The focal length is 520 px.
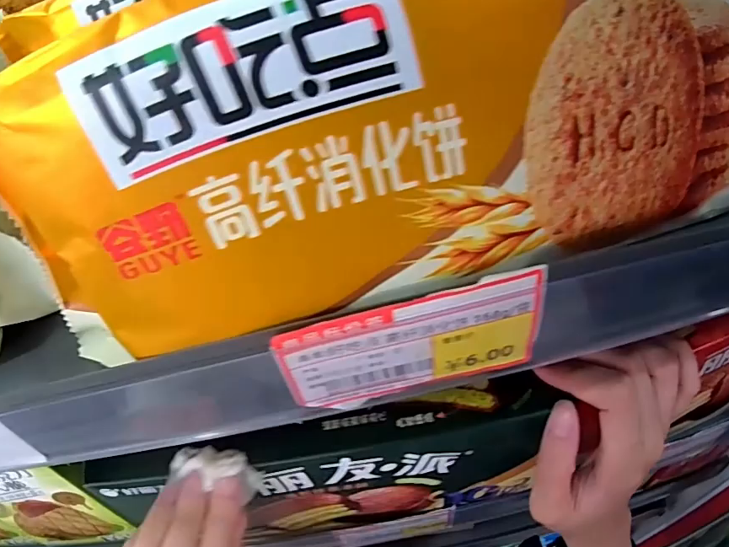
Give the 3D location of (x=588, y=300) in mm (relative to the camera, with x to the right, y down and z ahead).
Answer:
(67, 5, 143)

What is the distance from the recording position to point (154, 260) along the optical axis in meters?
0.105

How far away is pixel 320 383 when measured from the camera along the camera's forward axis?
5.46 inches

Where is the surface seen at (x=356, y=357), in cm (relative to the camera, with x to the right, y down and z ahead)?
(-0.2, 2.2, 13.4)

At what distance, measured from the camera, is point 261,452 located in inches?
8.13

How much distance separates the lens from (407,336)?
131mm

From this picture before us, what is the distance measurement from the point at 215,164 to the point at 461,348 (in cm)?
8.1

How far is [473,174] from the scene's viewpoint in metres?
0.112

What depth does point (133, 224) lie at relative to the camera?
9.8 cm

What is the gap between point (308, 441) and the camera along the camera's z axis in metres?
0.210

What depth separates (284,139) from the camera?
0.318ft

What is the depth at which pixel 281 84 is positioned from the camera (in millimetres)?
90

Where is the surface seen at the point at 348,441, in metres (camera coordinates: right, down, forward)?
(-0.005, 0.071, 0.214)
